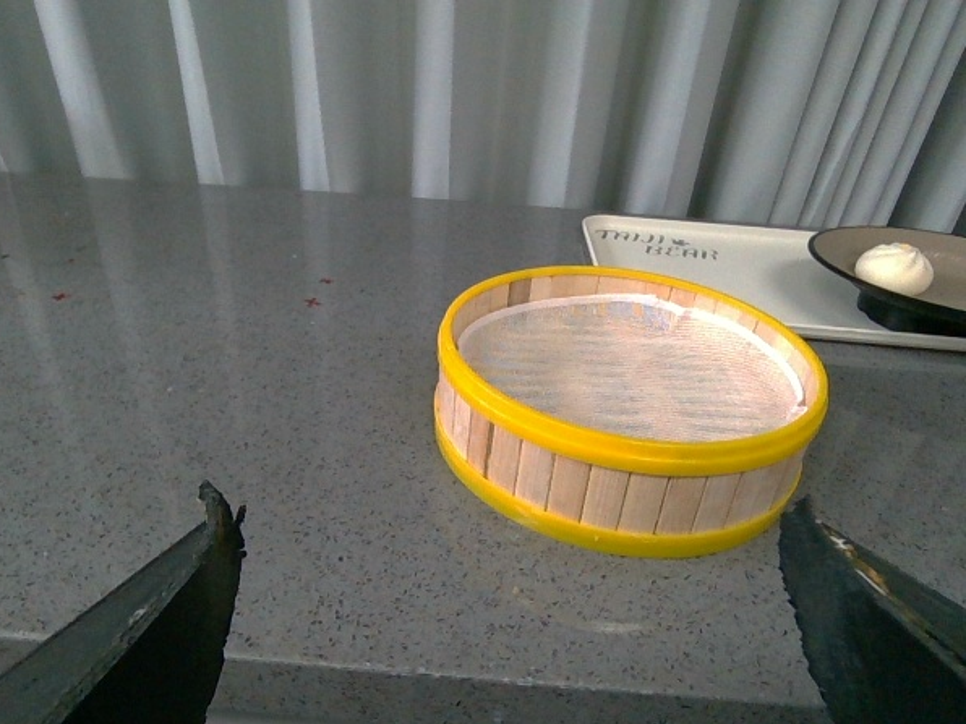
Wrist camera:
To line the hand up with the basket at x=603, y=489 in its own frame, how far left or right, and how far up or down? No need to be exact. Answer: right by 64 millimeters; down by 117 millimeters
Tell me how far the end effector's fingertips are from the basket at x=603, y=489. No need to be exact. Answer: 210 millimeters
